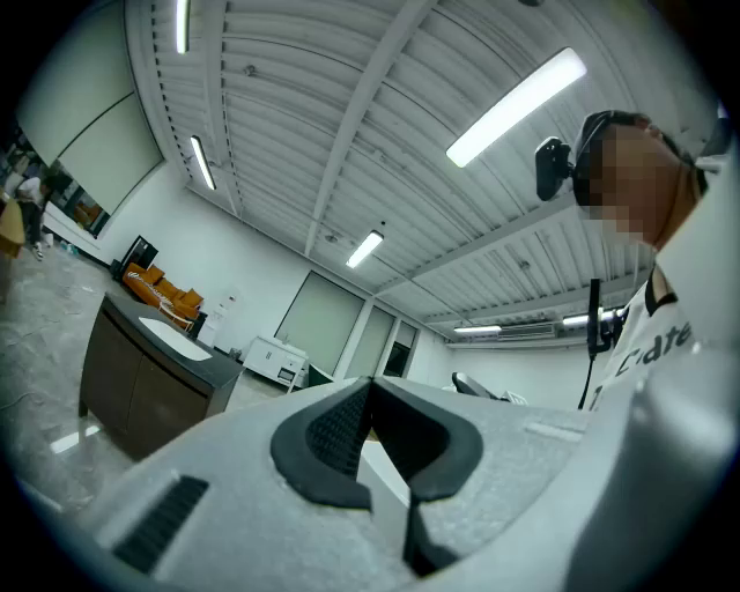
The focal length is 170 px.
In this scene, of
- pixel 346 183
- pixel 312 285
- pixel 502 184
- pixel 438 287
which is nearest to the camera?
pixel 502 184

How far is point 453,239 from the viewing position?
217.4 centimetres

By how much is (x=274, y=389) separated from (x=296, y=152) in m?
3.649

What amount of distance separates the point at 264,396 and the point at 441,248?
3459 millimetres

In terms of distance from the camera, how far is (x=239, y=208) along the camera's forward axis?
3.155 m

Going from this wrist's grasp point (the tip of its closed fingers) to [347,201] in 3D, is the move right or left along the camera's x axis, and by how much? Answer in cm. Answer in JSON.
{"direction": "left", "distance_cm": 33.0}

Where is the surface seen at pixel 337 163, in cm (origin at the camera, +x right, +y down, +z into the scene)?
(-35.8, -137.7, 160.9)

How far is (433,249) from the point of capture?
98.20 inches

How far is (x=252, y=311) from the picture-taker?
3.266m

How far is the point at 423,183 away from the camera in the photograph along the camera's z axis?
165.0cm

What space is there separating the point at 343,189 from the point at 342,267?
84.87 inches

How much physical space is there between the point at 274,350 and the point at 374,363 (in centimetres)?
248.5

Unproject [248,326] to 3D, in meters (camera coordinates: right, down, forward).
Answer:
(-2.529, 0.711, 3.157)

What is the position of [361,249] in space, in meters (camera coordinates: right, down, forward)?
(-0.139, -0.647, 2.573)

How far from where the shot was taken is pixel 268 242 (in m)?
3.679

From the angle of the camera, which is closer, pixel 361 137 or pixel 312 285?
pixel 361 137

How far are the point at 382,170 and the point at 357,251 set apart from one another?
1257 millimetres

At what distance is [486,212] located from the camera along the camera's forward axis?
1.632m

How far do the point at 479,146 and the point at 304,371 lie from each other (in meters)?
4.191

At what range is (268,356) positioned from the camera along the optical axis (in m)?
2.769

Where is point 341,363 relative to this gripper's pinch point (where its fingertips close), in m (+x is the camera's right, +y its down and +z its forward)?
(-0.681, 1.612, 3.773)

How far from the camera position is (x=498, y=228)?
5.595ft

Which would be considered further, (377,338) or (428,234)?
(377,338)

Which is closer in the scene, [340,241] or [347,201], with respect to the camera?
[347,201]

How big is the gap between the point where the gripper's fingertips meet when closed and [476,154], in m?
1.549

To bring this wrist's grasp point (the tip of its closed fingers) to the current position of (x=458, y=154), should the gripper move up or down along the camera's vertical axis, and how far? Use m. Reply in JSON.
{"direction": "up", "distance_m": 1.075}

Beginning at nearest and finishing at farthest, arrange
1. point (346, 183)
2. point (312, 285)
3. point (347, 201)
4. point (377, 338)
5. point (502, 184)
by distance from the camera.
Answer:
point (502, 184)
point (346, 183)
point (347, 201)
point (312, 285)
point (377, 338)
